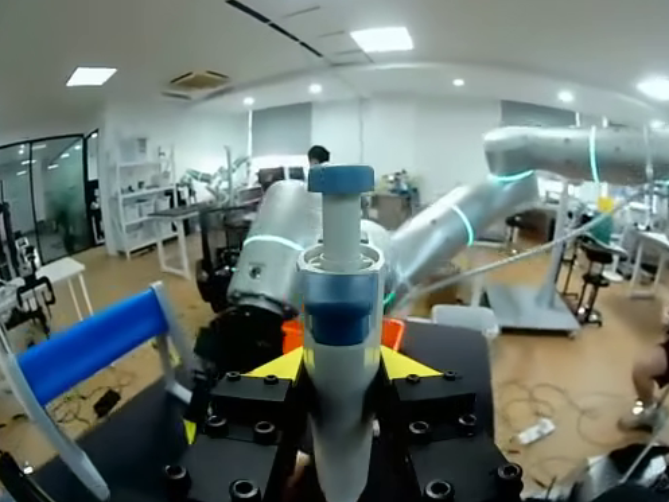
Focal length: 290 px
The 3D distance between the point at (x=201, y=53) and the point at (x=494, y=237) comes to 3.525 m.
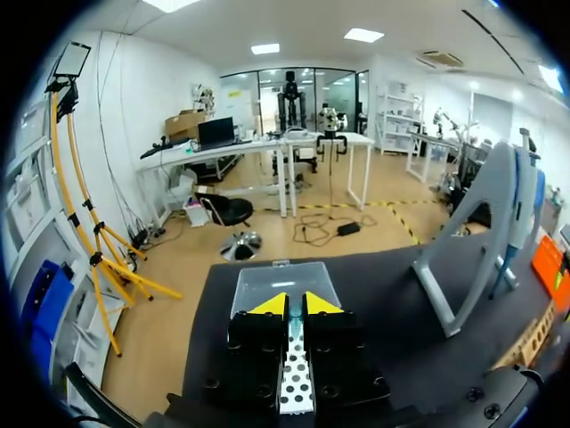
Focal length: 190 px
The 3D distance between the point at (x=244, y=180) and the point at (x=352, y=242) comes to 1.927 m.
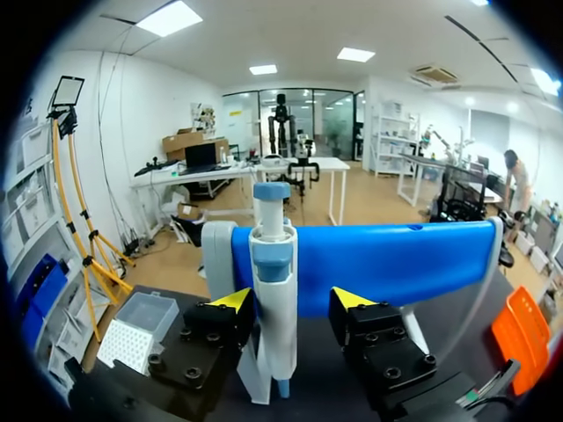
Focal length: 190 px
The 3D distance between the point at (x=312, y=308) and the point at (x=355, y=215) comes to 2.334 m.
